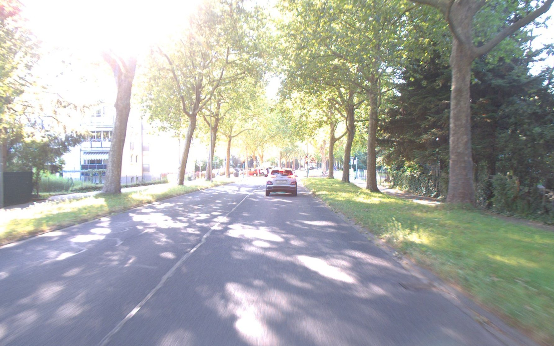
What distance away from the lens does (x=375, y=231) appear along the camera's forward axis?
1178 centimetres

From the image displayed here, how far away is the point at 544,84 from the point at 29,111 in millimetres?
27900

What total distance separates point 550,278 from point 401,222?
20.7ft

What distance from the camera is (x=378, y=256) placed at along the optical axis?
28.5 ft

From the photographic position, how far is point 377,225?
1205 centimetres

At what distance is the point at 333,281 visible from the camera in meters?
6.88

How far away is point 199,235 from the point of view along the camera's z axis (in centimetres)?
1127

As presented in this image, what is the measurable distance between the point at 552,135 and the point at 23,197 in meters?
27.0

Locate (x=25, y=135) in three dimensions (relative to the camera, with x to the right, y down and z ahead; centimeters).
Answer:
(-1502, -213, 3011)

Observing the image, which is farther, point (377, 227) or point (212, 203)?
point (212, 203)

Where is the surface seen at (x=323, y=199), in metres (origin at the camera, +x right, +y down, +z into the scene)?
(2.24, 1.20, 23.95)

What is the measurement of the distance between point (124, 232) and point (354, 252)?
219 inches

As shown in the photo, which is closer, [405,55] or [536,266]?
[536,266]

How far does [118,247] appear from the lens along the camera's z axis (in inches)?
380

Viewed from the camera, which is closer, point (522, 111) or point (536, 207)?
point (536, 207)

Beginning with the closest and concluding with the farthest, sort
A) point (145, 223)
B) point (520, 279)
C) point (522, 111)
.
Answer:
point (520, 279) → point (145, 223) → point (522, 111)

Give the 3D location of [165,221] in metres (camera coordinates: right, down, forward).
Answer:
(-3.18, 1.30, 14.28)

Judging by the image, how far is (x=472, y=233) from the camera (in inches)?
394

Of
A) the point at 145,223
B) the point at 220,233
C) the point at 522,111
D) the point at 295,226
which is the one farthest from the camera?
the point at 522,111

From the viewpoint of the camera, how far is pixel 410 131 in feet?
100

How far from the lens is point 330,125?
61350 millimetres

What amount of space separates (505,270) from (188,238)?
6.52m

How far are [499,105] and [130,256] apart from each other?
24.9m
